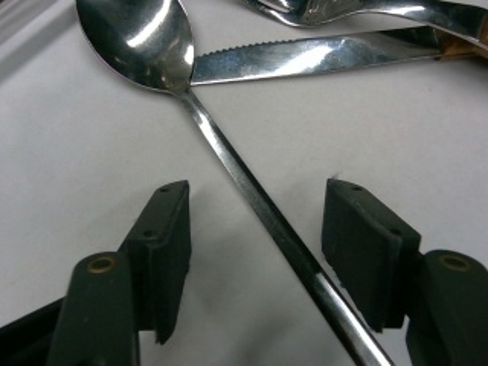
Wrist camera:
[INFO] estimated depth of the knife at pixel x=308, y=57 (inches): 4.9
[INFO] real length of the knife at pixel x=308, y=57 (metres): 0.096
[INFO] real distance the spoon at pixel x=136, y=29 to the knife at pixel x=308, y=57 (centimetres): 6.4
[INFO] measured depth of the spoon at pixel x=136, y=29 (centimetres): 12.0
